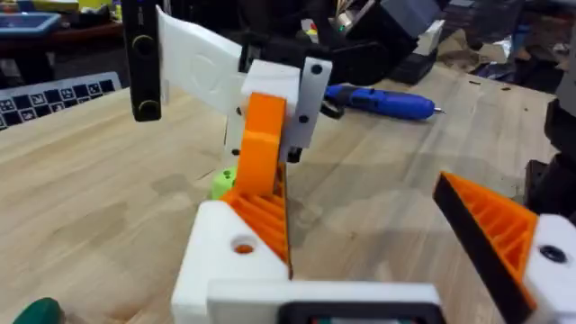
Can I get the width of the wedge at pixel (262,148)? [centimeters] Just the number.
1.8
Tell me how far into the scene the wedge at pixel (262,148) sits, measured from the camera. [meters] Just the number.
0.155
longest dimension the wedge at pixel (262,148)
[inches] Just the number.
2.0
